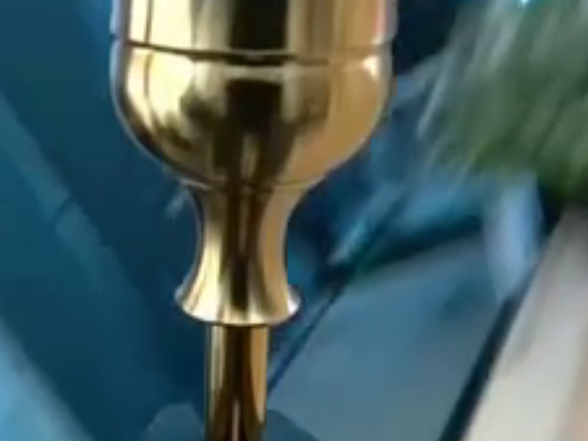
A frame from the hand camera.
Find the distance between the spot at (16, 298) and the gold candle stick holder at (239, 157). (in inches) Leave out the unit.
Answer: 99.1
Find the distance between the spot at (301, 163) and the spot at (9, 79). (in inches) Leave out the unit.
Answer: 107.7
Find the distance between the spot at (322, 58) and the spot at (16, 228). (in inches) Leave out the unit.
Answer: 101.3
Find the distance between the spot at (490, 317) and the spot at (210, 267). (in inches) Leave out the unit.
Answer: 25.2
